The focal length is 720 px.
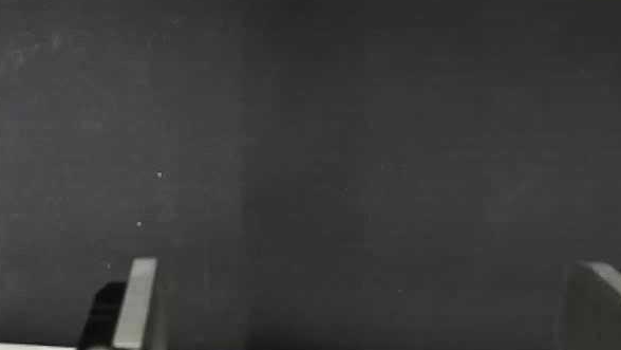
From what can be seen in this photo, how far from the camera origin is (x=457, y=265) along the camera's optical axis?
0.207m

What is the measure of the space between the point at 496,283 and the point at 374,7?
3.30 inches

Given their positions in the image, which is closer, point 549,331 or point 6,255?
point 6,255

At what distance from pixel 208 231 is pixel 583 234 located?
10.3 cm

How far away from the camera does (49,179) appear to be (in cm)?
18.5

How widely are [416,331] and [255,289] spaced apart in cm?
4.8

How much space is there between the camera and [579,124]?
202mm

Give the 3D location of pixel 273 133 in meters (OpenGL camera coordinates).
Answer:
(-0.010, 0.011, -0.191)

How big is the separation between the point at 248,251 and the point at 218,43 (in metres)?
0.056

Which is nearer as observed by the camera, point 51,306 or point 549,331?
point 51,306

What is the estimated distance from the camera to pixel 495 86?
0.647 feet

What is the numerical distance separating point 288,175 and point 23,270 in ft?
0.253

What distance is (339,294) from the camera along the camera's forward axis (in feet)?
0.669

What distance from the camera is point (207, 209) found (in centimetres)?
19.3

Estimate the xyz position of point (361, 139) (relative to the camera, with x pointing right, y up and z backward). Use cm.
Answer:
(1.3, 0.9, -19.5)

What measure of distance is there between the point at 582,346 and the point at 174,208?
10.2 centimetres

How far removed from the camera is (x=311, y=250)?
0.656 ft

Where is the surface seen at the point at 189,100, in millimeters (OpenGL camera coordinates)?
(-32, 19, -186)

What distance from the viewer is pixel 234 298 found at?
0.656ft

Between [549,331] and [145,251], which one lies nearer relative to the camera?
[145,251]

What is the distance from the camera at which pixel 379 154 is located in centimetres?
19.7
